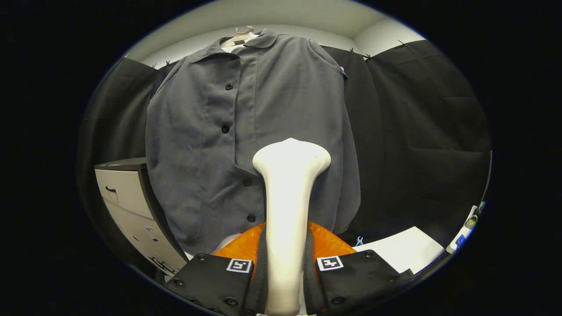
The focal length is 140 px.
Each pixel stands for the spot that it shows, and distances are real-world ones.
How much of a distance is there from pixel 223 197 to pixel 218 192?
12 mm

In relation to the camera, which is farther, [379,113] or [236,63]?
[379,113]

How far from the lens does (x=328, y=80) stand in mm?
204

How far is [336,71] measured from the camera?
19.7 centimetres

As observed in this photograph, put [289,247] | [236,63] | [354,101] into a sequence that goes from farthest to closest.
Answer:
[354,101]
[236,63]
[289,247]

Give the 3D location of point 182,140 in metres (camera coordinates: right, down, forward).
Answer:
(-0.194, -0.052, 0.223)

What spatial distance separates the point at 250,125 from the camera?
22.6 centimetres

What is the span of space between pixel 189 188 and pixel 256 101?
0.215m

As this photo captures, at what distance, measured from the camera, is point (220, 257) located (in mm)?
66

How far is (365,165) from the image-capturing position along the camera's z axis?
93.2cm

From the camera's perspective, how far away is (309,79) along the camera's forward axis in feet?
0.714

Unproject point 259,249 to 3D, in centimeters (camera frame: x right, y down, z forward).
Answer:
(-1.8, 7.4, 8.9)

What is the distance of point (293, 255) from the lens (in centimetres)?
8.8

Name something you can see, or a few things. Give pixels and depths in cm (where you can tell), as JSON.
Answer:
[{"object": "pale hanger", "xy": [239, 37]}, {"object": "grey buttoned shirt", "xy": [246, 131], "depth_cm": 22.6}, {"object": "white sheet", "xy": [406, 250]}, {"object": "garment steamer", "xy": [287, 210], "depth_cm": 11.7}]

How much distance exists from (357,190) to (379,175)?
0.862 metres

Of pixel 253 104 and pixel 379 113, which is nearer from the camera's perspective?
pixel 253 104

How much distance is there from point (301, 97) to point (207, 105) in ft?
0.560

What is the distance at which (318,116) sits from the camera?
0.713ft
